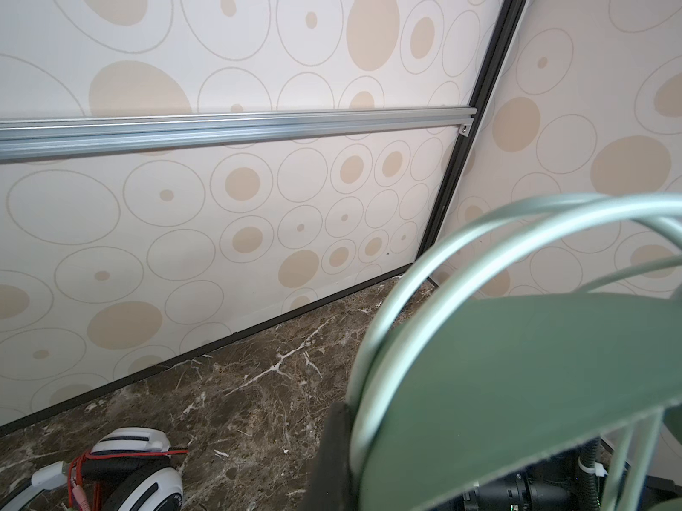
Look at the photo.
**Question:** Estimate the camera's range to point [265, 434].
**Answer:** 20.0 in

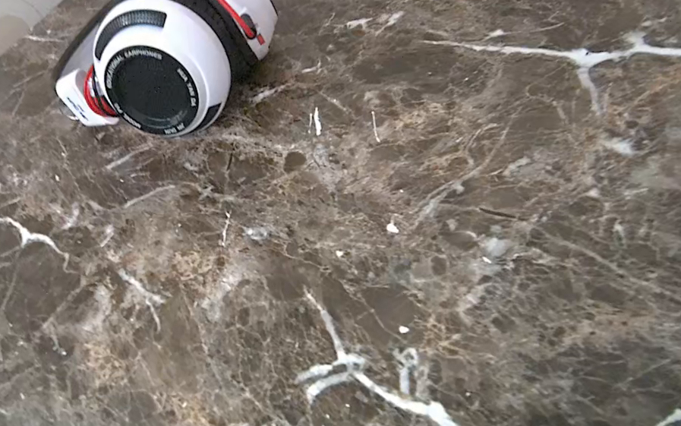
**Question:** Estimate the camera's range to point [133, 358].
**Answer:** 10.8 in

